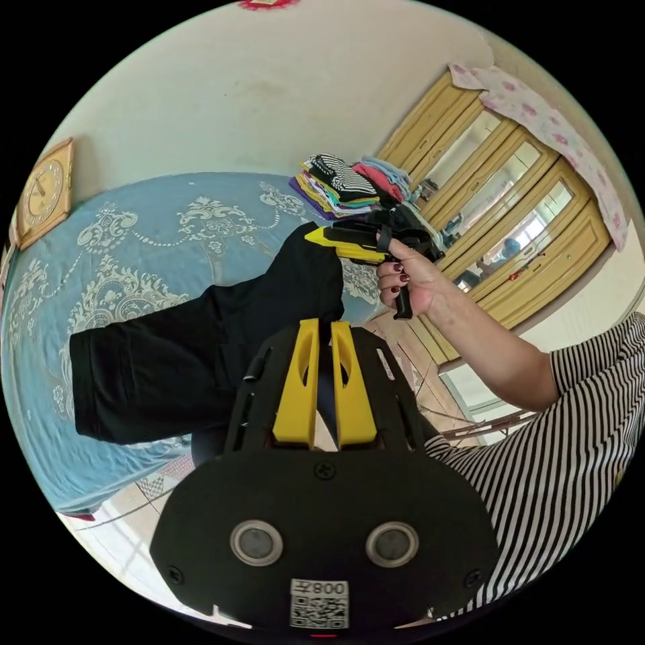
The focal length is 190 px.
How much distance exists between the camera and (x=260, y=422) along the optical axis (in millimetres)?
64

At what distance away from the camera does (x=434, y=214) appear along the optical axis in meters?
1.046

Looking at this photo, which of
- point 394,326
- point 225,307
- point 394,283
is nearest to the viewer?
point 394,283

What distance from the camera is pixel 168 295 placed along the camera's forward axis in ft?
0.988

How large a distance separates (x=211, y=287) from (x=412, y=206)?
138.9 cm

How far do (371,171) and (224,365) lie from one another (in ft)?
3.936

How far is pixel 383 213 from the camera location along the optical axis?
2.210 ft

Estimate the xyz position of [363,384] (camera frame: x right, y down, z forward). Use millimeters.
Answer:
(16, 25, 80)

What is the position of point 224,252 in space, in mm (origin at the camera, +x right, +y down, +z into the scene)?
(-263, -195, 421)

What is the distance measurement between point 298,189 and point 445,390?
74.61 inches

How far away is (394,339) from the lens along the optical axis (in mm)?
1380

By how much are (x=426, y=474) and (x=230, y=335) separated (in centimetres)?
35.2

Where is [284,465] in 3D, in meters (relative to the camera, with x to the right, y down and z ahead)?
(-0.013, 0.042, 0.047)

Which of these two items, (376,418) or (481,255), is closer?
(376,418)

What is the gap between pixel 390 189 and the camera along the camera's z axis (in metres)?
0.873

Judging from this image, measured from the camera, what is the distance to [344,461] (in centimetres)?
4.9

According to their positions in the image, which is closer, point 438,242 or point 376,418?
point 376,418

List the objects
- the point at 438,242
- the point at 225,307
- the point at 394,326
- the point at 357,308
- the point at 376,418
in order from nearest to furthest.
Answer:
the point at 376,418, the point at 225,307, the point at 357,308, the point at 438,242, the point at 394,326

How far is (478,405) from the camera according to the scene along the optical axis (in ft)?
4.345

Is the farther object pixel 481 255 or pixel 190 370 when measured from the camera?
pixel 481 255

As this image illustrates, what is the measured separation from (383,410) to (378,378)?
0.056ft

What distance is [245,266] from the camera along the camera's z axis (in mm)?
434

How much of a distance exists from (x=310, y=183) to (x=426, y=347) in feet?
5.053
